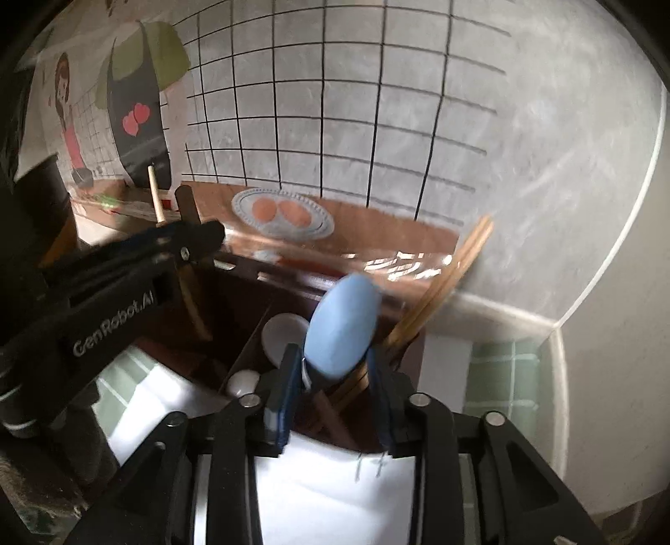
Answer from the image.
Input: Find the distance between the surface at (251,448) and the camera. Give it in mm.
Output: 62
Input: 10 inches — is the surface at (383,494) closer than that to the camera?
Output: yes
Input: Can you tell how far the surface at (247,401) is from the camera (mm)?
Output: 75
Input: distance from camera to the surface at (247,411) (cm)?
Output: 7.0
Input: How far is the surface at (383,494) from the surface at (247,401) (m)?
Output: 0.162
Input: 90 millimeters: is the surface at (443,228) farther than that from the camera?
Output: yes
